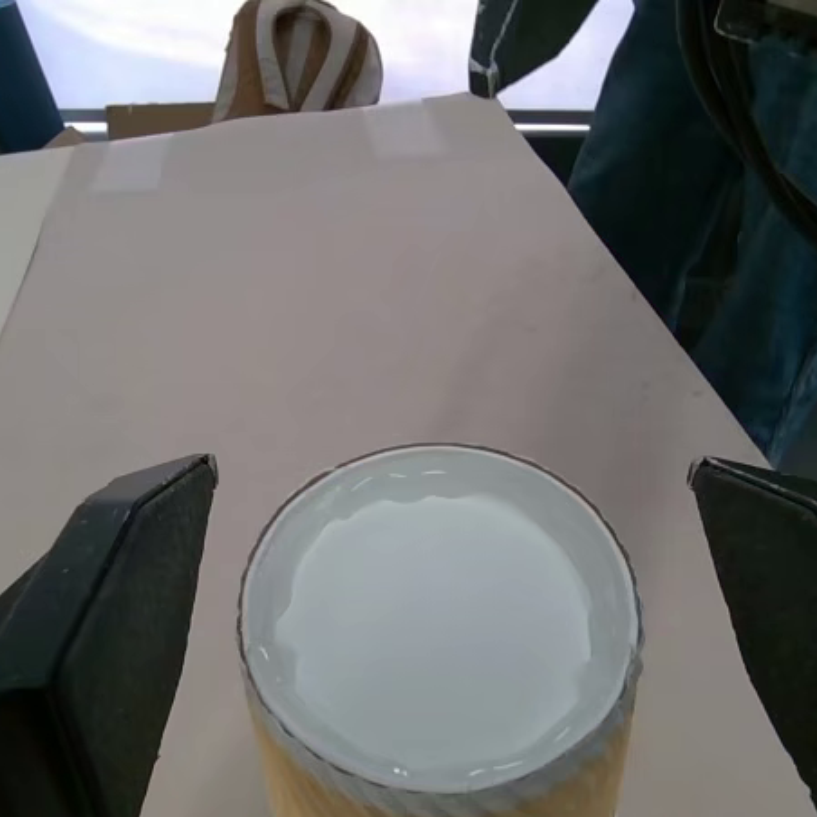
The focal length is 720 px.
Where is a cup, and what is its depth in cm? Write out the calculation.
Location: (438, 631)
Edge pixels: (241, 654), (638, 654)
Span in the image = 638 - 241 = 397 px
True span: about 4.2 cm
Distance = focal length * true span / span in the image = 720 * 4.2 / 397 = 7.6 cm
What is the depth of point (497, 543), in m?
0.092
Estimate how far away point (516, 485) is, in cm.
9.8
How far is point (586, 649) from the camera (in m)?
0.078
